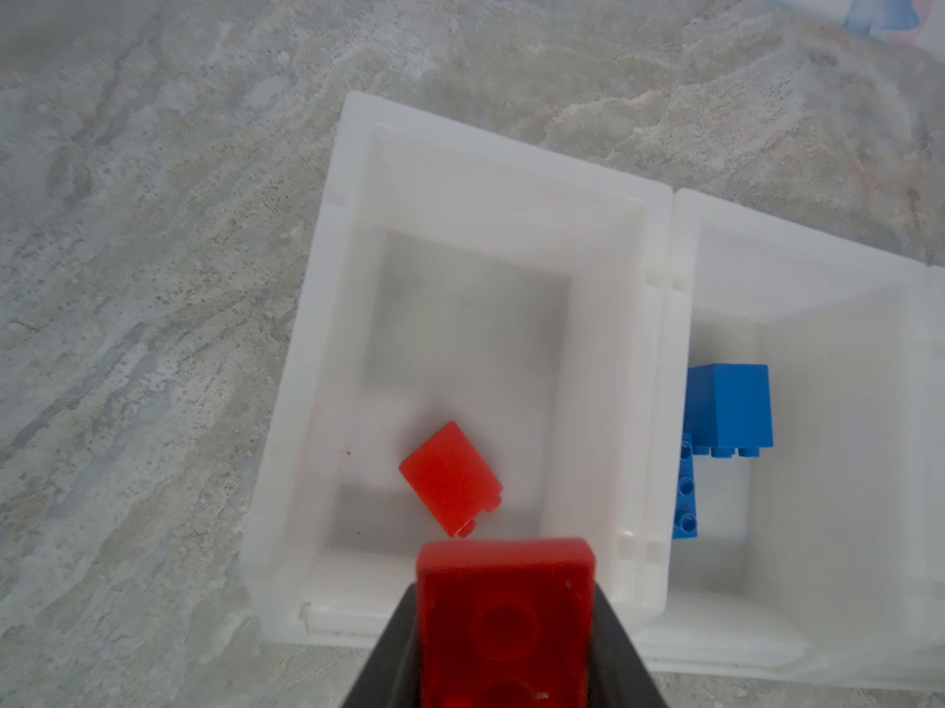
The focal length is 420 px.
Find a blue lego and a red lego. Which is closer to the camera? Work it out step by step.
Blue lego: pixel (727, 395), depth ~ 20.3 cm
Red lego: pixel (505, 596), depth ~ 6.8 cm
Compare the depths: 6.8 < 20.3
Closer to the camera: red lego
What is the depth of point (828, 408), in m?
0.200
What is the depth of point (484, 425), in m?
0.210
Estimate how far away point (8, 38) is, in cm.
19.0
